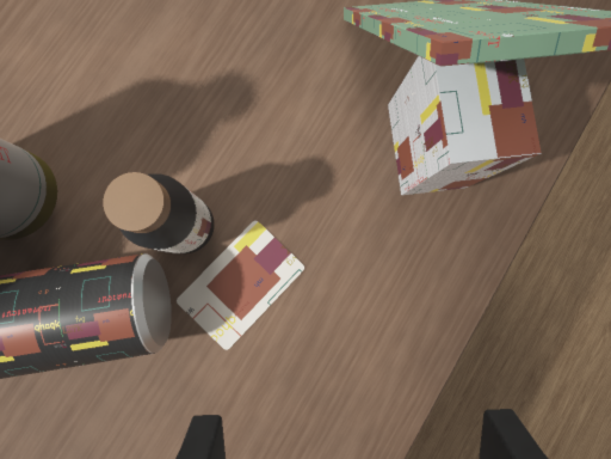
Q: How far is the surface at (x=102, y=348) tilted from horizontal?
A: 42°
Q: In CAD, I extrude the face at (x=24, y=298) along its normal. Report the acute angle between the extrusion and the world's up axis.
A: 27°
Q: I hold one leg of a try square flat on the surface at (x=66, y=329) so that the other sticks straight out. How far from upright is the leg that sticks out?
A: 12°
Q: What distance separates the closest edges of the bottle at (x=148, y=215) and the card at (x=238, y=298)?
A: 1.3 cm
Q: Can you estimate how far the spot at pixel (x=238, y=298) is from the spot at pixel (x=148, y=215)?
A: 12.1 cm
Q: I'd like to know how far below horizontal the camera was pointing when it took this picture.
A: 84°
